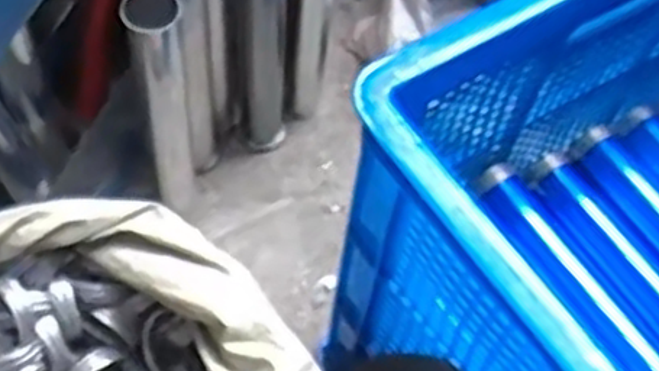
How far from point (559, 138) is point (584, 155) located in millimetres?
36

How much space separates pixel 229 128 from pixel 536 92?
1.302 ft

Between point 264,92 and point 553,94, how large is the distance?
0.360m

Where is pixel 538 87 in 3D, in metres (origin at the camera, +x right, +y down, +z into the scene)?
(0.199, -0.094, 0.908)

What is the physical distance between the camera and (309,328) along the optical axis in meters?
1.074

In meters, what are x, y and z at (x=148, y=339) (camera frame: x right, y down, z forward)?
(-0.137, 0.117, 0.704)

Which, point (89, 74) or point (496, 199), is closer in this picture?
point (496, 199)

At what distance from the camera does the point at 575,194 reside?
3.030 feet

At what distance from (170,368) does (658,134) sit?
55.0 cm

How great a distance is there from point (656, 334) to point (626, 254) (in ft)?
0.251

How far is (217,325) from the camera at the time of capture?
63.3 cm

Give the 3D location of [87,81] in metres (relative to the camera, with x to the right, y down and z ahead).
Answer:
(-0.290, -0.124, 1.101)

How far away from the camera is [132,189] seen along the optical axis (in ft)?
3.352

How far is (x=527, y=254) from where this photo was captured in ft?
2.770

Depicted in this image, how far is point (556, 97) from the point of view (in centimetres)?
90.7

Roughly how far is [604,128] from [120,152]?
501 millimetres

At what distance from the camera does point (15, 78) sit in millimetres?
939

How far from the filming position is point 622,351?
796 mm

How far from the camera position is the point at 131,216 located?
64.8cm
